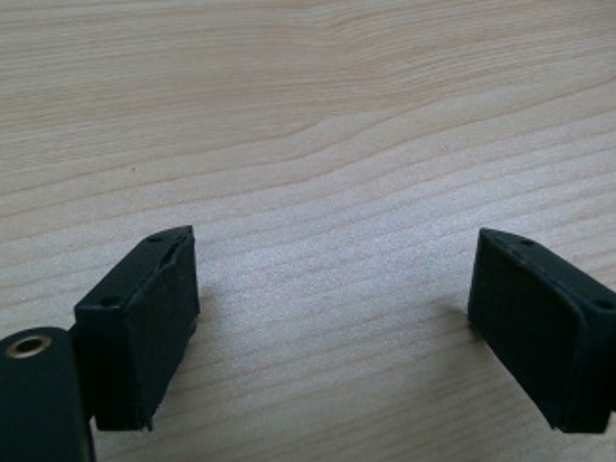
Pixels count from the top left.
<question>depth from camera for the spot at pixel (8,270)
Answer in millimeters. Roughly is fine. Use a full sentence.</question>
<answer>The spot at pixel (8,270) lies at roughly 111 mm from the camera.</answer>
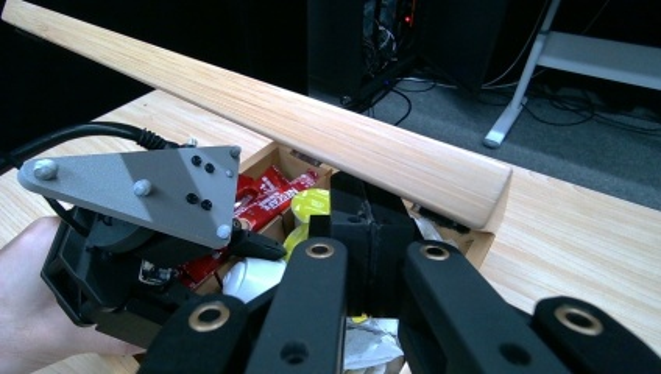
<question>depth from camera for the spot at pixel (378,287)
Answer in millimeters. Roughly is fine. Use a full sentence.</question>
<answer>The spot at pixel (378,287) lies at roughly 84 mm from the camera.</answer>
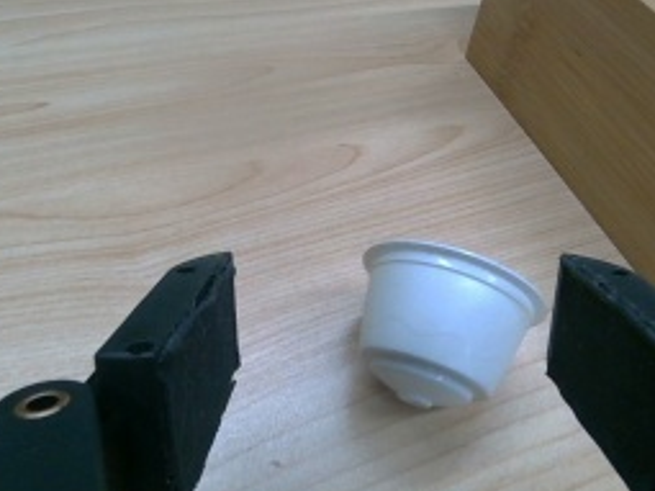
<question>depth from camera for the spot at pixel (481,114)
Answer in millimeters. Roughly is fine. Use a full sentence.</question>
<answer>The spot at pixel (481,114) lies at roughly 257 mm from the camera.</answer>
